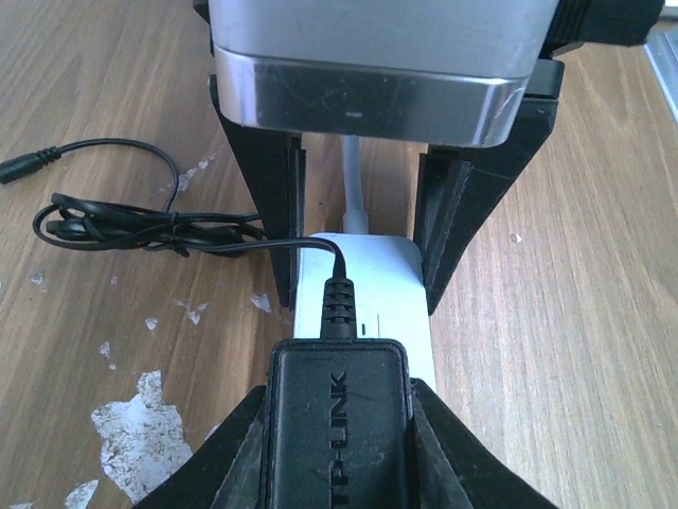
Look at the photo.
Prompt: Say someone nudges the black plug at 24,164 straight toward the middle of the picture. Would it slide left or right?
Response: right

Prompt: Reading the photo row by row from the bottom, which of the white power strip at 382,264 or the black plug at 24,164 would you reach first?
Response: the white power strip

Prompt: Suppose the black plug at 24,164 was accidentally set down in the white power strip at 382,264's spot. To return it, should it go left or right in this view?
Response: left

